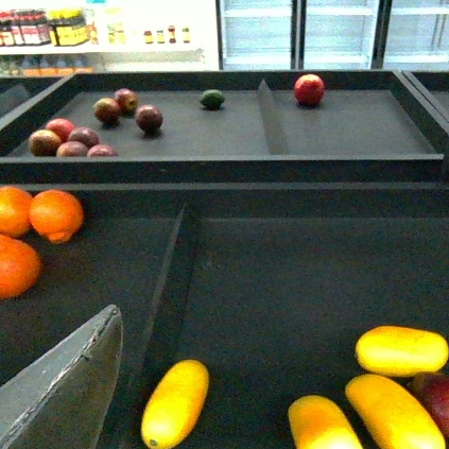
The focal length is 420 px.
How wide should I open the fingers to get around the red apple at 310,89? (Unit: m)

I'd put it at 0.098 meters.

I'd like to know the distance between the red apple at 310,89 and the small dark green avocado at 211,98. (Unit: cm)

approx 32.6 centimeters

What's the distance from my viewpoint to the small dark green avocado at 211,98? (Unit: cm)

Somewhere near 139.0 centimeters.

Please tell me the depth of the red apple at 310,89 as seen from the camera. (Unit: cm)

Depth: 138.6 centimeters.

